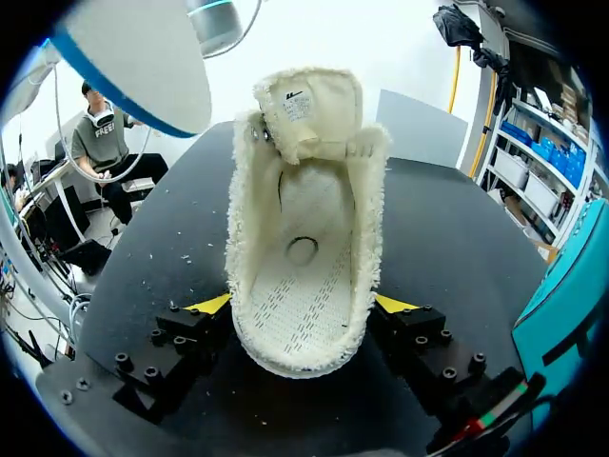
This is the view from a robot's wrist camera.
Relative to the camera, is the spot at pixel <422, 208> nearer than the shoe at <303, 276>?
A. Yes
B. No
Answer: B.
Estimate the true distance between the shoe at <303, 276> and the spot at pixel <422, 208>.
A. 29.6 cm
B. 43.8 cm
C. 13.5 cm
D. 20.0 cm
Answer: D.
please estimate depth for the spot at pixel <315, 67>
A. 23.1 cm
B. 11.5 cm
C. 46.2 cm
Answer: B.
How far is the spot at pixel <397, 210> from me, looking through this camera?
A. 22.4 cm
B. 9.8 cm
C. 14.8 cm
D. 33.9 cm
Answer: A.
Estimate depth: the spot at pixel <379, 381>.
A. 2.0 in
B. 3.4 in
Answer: B.
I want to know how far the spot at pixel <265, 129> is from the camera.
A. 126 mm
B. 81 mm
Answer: A.
